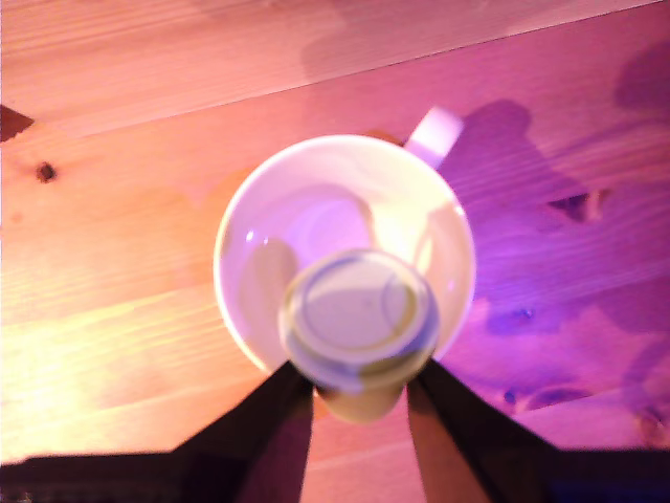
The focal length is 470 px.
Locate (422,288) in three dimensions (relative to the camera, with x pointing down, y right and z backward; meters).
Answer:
(0.007, 0.017, -0.096)

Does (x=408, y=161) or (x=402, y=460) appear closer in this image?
(x=408, y=161)

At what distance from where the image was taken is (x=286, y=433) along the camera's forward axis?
0.09 metres

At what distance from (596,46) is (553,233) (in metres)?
0.09

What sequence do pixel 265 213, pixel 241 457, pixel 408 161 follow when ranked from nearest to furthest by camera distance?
pixel 241 457
pixel 408 161
pixel 265 213

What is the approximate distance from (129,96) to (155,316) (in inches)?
3.87

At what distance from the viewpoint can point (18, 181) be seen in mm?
225

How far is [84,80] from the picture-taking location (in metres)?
0.17

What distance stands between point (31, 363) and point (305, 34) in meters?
0.19

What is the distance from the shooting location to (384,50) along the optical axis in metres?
0.21

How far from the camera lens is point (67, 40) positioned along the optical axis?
145 mm

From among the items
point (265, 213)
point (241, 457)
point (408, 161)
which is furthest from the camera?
point (265, 213)

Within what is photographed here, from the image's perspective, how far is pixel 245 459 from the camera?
0.242ft

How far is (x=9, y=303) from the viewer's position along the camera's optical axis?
22.3 cm

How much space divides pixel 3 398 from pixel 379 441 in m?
0.18

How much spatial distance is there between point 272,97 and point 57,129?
103 millimetres

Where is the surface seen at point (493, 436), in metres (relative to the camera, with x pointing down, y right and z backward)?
(0.031, 0.026, -0.080)

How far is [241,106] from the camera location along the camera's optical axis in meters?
0.23

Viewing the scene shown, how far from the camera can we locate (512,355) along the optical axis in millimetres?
223

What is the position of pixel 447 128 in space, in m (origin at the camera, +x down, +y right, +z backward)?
(-0.042, 0.036, -0.157)

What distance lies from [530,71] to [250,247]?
160mm

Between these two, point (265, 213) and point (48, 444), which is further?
point (48, 444)

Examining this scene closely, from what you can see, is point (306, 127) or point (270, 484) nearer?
point (270, 484)
